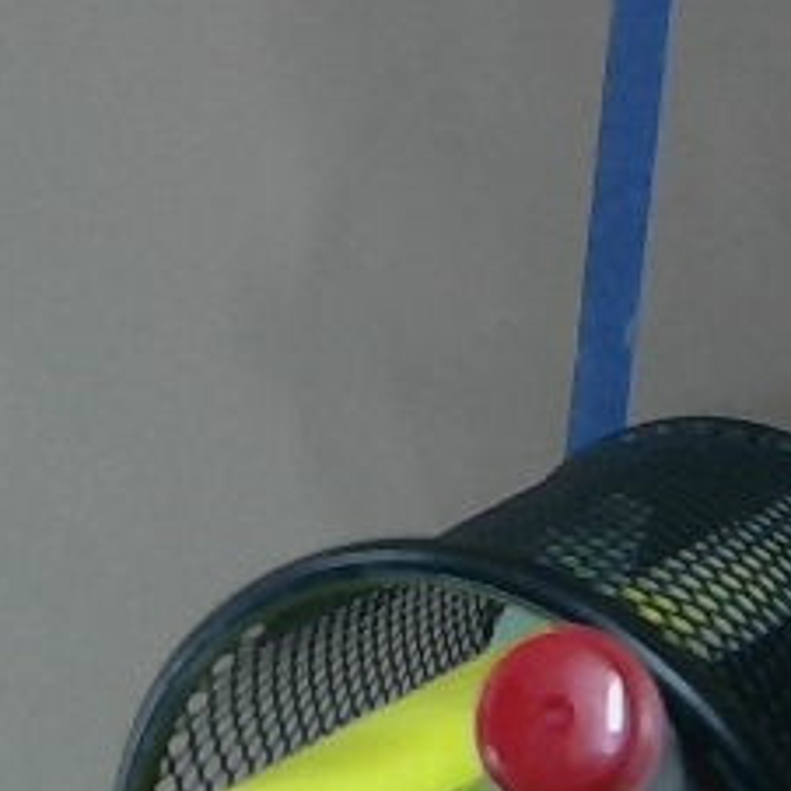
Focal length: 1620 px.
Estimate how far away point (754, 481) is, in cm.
23.2
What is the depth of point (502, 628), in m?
0.22
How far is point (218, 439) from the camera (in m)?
0.30
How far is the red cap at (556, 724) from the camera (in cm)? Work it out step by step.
Real size ≈ 2.0 cm
Edges: (477, 724), (663, 724)
Apparent size = 663 - 477 = 186 px
Depth = focal length * real size / apparent size = 1620 * 2.0 / 186 = 17.4 cm
